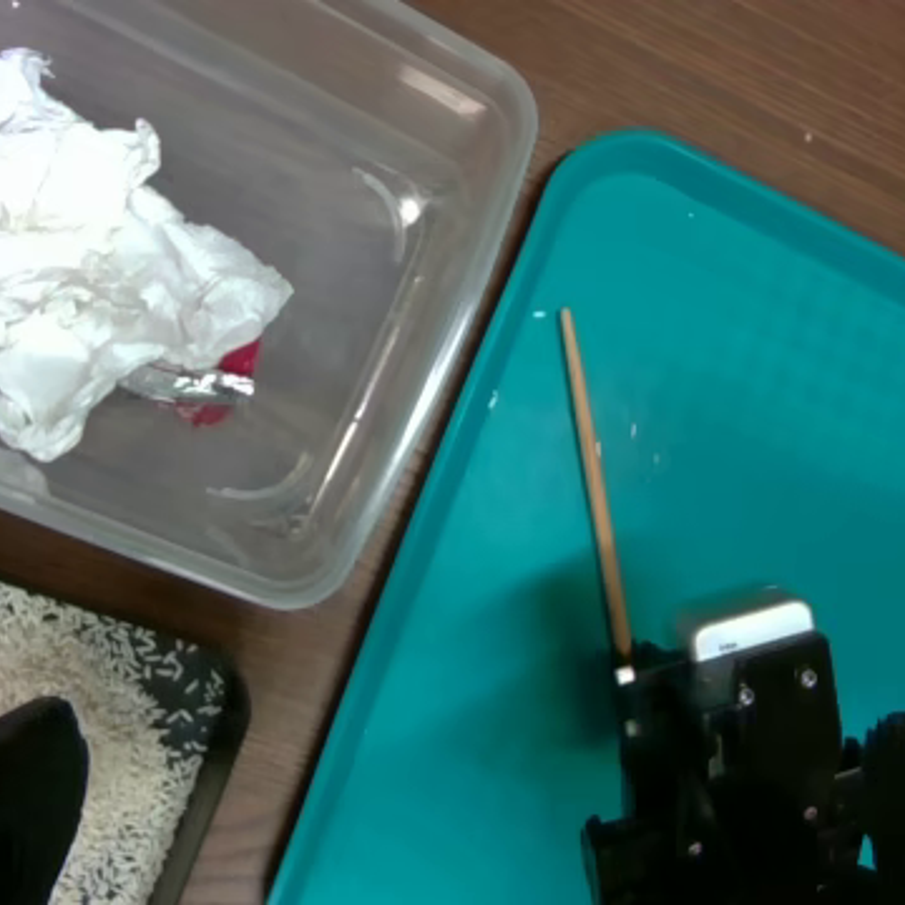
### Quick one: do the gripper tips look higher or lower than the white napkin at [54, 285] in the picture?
Lower

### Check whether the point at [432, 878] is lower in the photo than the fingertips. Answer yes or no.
Yes

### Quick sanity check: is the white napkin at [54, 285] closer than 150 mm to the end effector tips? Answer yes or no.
No

